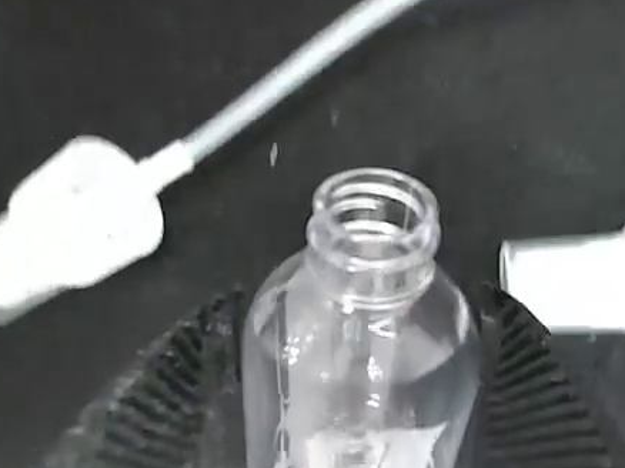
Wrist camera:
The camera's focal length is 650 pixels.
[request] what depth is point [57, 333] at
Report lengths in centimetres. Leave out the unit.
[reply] 15.3
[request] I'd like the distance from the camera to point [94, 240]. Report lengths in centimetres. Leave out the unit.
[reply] 12.4
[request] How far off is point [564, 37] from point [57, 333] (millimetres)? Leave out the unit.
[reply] 125
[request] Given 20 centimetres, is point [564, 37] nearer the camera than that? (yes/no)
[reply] yes
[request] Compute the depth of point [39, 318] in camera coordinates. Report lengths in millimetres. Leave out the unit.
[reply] 151
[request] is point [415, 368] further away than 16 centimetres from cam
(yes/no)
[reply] no
